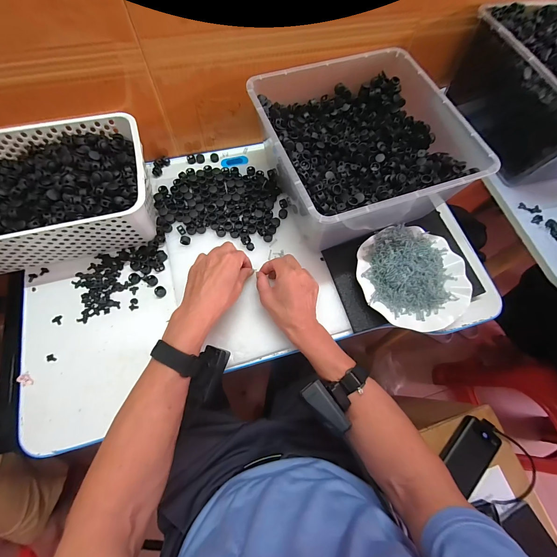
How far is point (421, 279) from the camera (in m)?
0.45
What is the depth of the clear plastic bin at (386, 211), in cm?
47.5
